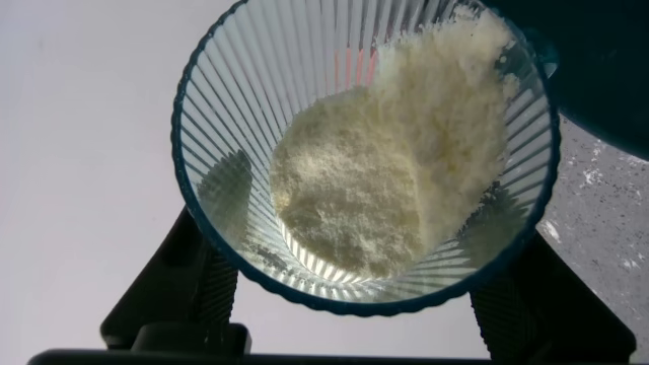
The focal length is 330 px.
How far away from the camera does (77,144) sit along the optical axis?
39.5cm

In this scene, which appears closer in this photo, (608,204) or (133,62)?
(608,204)

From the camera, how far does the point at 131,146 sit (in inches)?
15.89

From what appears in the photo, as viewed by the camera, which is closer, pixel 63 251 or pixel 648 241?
pixel 648 241

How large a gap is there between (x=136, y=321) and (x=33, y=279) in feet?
1.639

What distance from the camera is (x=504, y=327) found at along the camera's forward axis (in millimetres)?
85

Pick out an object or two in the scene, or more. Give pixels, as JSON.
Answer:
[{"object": "white powder", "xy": [394, 173]}]

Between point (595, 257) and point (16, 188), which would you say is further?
point (16, 188)

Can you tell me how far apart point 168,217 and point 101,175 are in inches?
3.73

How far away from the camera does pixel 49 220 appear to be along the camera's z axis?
412 mm

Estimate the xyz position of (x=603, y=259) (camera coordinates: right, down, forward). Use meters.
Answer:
(0.268, 0.073, 0.304)

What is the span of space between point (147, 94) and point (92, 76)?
6.3 centimetres

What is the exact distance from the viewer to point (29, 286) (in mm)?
428

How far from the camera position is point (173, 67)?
0.387 m

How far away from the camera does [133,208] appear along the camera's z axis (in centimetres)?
42.3

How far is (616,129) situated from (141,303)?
0.165 m

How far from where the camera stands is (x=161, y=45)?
38.0 centimetres

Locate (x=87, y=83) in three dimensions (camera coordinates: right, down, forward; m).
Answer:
(-0.271, -0.115, 0.381)
